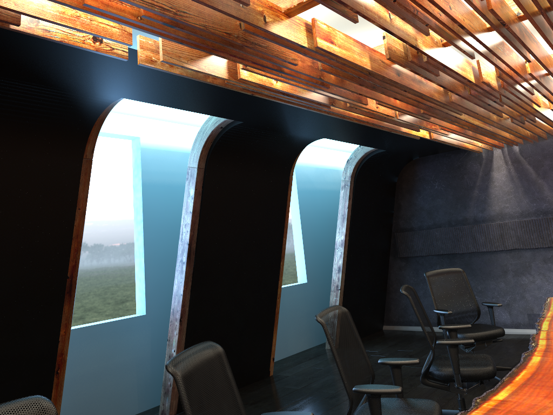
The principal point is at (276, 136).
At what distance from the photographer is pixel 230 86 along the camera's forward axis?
3680 millimetres

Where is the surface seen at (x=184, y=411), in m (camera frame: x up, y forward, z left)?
(-1.20, 2.06, 0.40)

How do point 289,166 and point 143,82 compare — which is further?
point 289,166

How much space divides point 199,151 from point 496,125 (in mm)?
3780

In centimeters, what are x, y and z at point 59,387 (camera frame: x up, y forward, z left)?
(-224, 424, 194)

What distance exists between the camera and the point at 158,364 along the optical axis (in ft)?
18.9

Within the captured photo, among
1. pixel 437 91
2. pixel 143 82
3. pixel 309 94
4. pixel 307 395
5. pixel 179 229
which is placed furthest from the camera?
pixel 179 229

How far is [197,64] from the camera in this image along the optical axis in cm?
326

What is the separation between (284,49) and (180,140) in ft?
12.8

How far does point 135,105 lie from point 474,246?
5983mm

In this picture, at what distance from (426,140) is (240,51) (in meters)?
4.83

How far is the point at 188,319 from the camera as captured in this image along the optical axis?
5325mm

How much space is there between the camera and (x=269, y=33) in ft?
9.23

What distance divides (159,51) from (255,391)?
4557mm

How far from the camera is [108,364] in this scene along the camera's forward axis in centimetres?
528

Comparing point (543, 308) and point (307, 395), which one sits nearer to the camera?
point (543, 308)

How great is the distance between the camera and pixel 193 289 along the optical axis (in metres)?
5.34

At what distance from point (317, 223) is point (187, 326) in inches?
158

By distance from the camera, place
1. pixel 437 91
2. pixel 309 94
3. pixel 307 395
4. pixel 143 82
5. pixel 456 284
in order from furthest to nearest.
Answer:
pixel 456 284 > pixel 307 395 > pixel 437 91 > pixel 309 94 > pixel 143 82

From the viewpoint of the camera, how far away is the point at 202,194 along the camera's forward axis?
17.8ft

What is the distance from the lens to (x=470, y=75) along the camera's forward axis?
13.4 feet

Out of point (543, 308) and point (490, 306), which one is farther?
point (490, 306)

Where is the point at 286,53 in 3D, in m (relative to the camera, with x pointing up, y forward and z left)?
(0.57, 3.25, -0.07)
